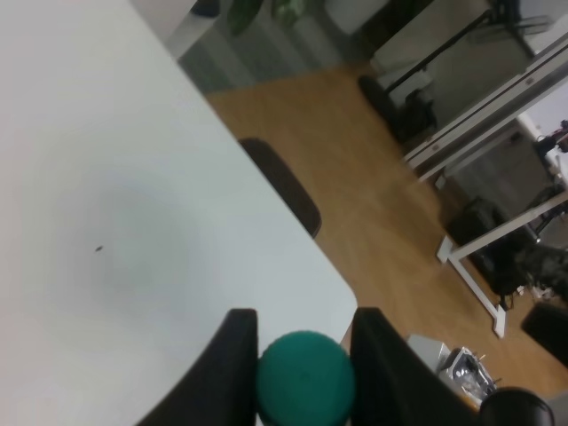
The point at 478,174 appears at a camera distance of 4.4 m.
The point at 344,85 appears at a camera distance of 3.6 m.
The point at 408,29 appears at a camera distance of 4.4 m.
